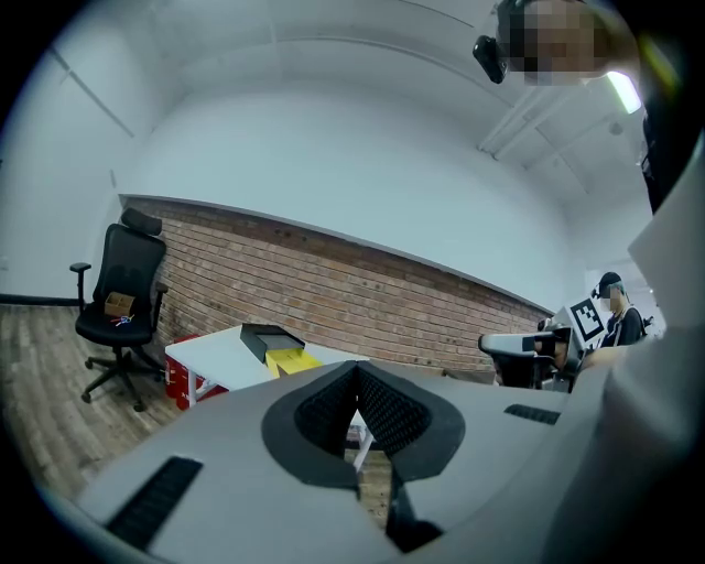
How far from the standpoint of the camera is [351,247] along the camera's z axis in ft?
3.468

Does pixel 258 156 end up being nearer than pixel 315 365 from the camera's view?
No

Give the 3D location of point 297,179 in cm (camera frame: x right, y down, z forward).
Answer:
(-34.7, -63.8, 91.2)

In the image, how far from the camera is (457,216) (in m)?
1.007

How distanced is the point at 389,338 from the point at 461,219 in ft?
3.132

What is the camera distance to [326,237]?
3.430 feet

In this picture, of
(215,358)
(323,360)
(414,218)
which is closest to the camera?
(215,358)

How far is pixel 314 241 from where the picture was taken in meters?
1.035

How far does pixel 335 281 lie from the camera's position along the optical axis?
3.367 feet

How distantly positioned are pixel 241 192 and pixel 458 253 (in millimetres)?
1463

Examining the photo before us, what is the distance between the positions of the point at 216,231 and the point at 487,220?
6.595ft

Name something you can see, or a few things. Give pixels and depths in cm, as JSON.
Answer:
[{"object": "black box", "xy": [270, 340], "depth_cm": 65.7}]

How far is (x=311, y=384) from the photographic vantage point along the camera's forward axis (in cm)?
7.6

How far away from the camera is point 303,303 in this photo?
992 millimetres

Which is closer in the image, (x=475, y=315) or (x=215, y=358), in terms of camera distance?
(x=215, y=358)

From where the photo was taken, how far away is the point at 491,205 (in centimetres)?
105.3

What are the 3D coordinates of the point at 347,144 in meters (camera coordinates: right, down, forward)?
(-0.044, -0.948, 0.964)

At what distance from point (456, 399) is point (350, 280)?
98.7 centimetres
